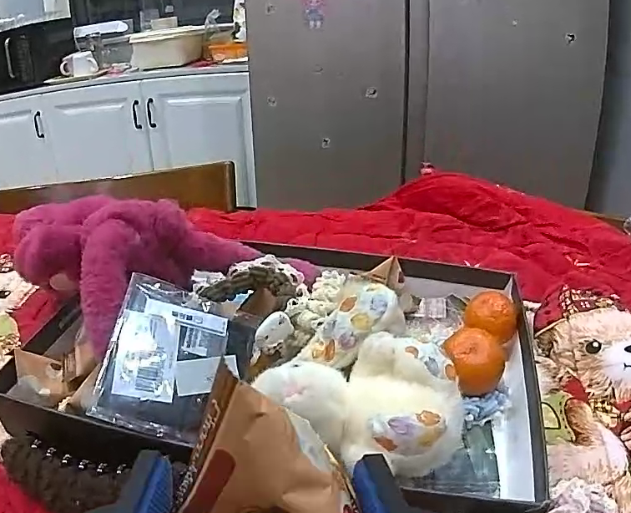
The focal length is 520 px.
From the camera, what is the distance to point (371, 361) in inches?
9.45

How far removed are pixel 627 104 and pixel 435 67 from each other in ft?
1.611

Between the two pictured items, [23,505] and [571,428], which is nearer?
[23,505]

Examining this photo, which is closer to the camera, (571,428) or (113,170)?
(571,428)

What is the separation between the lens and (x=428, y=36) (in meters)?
1.120

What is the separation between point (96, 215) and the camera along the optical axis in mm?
283

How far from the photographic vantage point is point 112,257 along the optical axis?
0.259 m

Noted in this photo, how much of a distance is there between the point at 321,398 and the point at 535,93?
3.802 ft

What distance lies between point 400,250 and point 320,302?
209 mm

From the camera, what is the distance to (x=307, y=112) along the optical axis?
124.8cm

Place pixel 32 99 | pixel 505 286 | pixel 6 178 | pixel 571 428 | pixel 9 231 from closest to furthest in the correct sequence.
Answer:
pixel 571 428 → pixel 505 286 → pixel 9 231 → pixel 32 99 → pixel 6 178

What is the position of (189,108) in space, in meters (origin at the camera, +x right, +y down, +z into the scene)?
(-0.421, -0.519, 1.683)

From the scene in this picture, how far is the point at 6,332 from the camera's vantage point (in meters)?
0.360

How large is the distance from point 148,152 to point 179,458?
170.5 centimetres

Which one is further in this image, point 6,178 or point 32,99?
point 6,178

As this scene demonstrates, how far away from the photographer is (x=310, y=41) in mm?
1163

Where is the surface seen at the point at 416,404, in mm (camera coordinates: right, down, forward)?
(45, 63, 215)

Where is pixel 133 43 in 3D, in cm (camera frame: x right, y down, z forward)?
(-63.9, -80.3, 168.6)

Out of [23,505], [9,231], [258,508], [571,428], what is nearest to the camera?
[258,508]

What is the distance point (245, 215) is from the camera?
0.551 m

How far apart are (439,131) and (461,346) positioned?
1035 millimetres

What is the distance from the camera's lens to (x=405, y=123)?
1.232 meters

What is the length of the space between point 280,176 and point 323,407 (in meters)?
1.153
